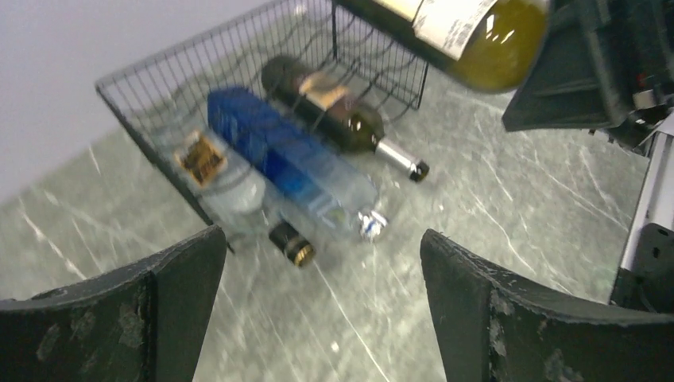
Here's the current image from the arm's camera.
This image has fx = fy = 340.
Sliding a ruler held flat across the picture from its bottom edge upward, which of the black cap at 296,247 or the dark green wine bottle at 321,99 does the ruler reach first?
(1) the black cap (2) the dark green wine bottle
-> (1) the black cap
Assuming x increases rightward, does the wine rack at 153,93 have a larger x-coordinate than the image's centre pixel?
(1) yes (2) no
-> (2) no
